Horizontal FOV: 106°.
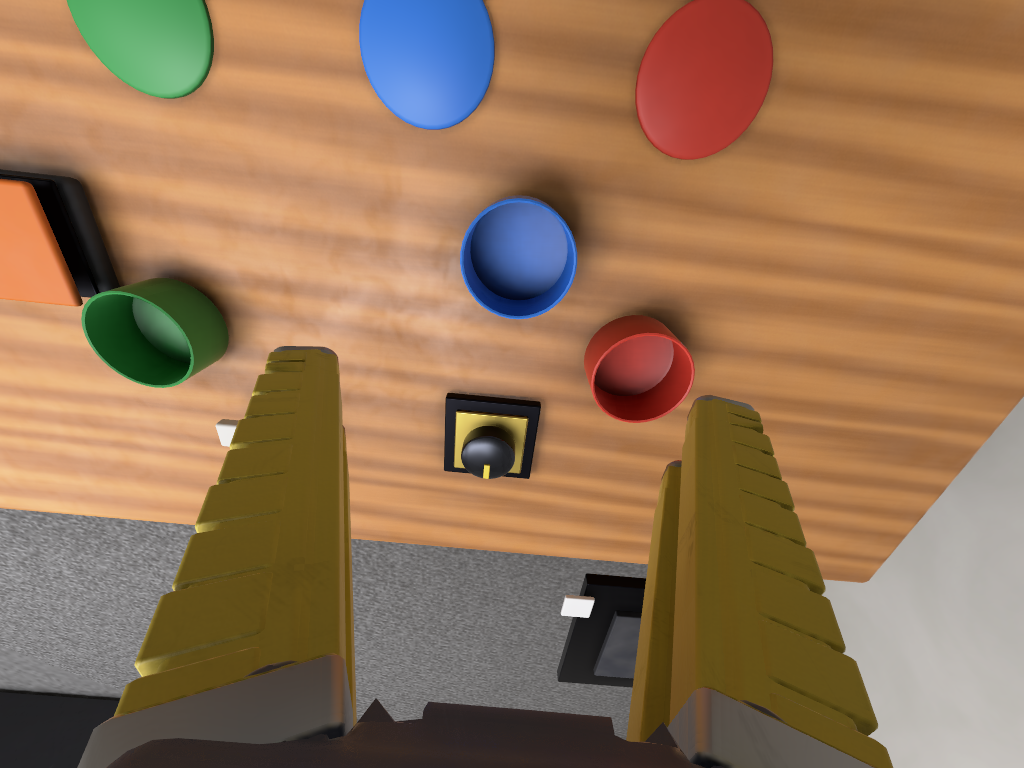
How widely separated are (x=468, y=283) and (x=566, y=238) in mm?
95

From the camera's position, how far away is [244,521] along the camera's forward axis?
68mm

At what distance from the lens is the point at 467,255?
321mm

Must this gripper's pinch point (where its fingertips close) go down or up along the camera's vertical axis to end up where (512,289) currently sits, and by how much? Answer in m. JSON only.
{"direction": "up", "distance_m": 0.100}

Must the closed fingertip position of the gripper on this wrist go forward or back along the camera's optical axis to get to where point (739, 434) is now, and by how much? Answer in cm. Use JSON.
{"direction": "back", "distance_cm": 3.2}

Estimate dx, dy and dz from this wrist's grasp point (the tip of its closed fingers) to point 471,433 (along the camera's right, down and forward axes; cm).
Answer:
(-4.2, 3.7, 25.5)

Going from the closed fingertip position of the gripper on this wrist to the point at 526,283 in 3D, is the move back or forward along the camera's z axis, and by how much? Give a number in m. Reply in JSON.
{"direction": "forward", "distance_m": 0.207}

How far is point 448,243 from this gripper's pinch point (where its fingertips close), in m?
0.244

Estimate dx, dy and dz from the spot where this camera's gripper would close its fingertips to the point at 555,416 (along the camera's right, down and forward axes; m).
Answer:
(0.047, 0.021, 0.277)

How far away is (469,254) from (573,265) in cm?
9.3

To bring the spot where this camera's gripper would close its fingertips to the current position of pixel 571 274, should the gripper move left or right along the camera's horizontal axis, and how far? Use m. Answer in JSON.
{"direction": "right", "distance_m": 0.046}

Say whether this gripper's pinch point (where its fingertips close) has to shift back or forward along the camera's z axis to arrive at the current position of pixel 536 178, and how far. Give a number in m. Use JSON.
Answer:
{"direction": "forward", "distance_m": 0.169}

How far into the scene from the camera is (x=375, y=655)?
2022 millimetres

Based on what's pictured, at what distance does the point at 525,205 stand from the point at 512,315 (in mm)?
92

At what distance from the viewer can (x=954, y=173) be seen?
30.8 cm

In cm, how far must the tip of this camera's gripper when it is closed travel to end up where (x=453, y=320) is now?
24.7

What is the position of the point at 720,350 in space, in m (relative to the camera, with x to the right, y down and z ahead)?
(0.205, -0.033, 0.383)

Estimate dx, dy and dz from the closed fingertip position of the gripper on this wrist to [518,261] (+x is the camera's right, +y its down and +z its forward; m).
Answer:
(0.005, -0.122, 0.198)

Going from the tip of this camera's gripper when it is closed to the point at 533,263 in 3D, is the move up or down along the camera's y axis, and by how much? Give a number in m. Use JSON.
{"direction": "up", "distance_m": 0.121}

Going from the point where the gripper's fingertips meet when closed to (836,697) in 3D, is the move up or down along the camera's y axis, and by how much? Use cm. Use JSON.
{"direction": "down", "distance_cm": 3.1}
